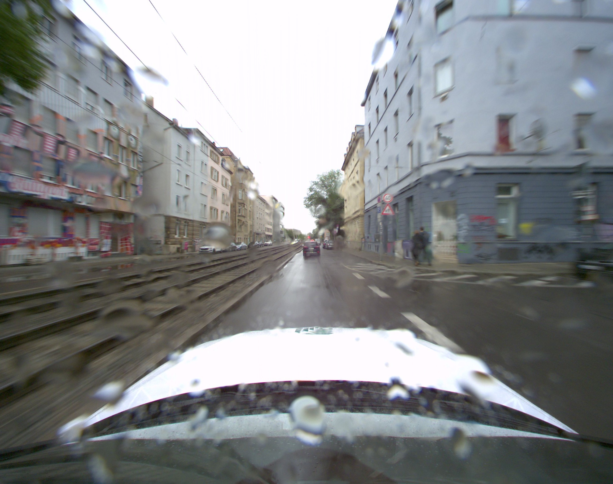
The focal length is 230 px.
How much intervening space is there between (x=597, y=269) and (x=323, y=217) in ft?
170

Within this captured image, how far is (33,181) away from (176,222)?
13.7 metres

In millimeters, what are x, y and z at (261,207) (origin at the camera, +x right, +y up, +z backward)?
(-16116, 10548, -74718)

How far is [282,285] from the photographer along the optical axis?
8079 millimetres

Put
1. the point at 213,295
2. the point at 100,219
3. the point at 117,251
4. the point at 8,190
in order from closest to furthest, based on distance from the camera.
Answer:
the point at 213,295, the point at 8,190, the point at 100,219, the point at 117,251

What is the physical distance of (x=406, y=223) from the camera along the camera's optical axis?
48.6 feet

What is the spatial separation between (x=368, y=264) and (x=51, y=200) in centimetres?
2169

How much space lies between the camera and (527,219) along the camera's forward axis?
36.3ft

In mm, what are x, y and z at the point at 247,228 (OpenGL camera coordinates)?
(-16183, 3149, -58314)

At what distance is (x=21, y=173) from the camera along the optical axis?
14.2 m

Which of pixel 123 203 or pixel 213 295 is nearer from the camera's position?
pixel 213 295

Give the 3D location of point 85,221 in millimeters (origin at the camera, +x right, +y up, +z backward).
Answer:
(-18779, 1598, -19160)

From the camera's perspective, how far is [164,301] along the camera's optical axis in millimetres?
6057

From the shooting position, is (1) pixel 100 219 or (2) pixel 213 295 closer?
(2) pixel 213 295

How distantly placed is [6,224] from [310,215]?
144ft

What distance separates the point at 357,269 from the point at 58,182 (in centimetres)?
2122

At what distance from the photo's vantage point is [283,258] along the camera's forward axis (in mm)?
20053

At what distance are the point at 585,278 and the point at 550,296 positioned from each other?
4.07m

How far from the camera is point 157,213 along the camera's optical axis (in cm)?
2661

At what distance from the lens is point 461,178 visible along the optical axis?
11284 millimetres

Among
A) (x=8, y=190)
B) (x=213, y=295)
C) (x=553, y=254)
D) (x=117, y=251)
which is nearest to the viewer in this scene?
(x=213, y=295)

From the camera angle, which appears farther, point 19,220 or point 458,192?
point 19,220

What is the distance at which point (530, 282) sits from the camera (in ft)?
24.5
